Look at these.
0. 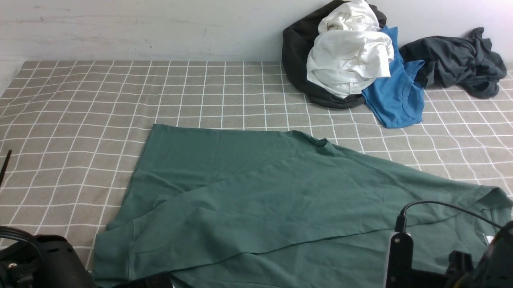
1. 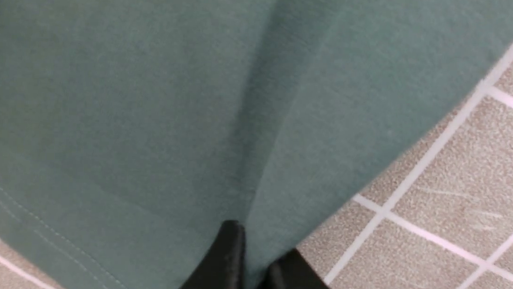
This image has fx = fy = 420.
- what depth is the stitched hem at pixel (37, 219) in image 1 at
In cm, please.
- Approximately 16.0 centimetres.
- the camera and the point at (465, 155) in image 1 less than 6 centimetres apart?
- No.
